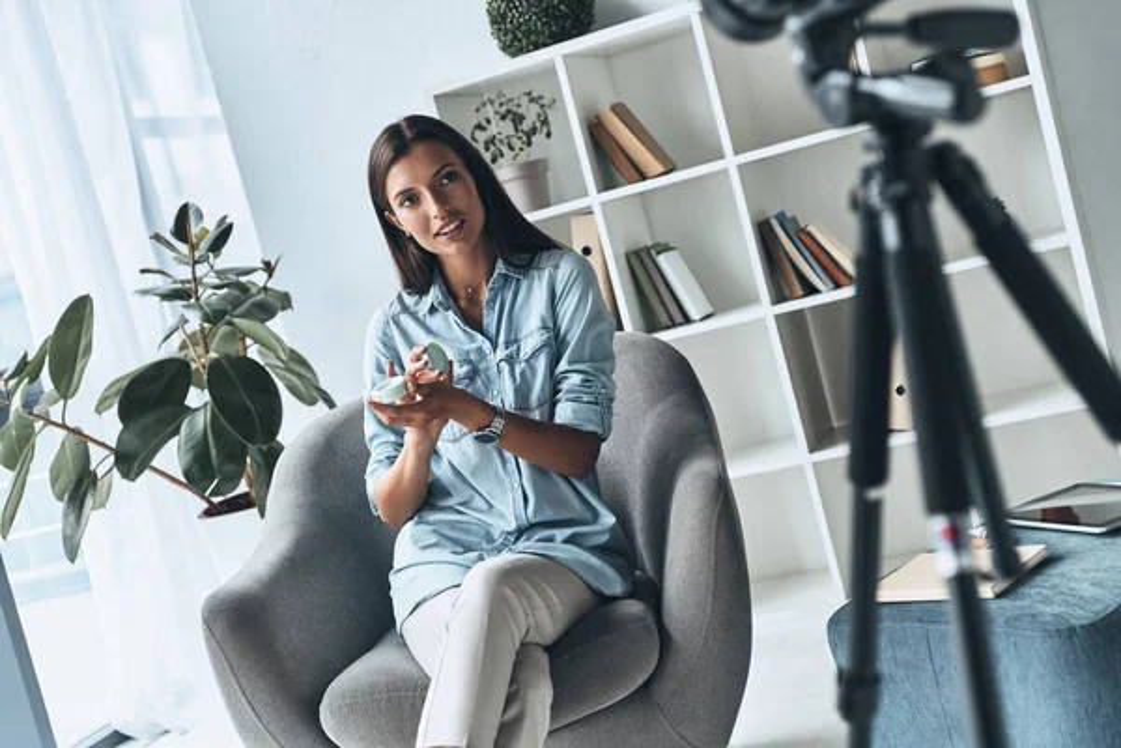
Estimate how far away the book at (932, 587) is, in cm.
202.9
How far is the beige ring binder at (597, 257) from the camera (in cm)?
337.3
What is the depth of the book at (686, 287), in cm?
331.4
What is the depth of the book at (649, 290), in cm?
333.8
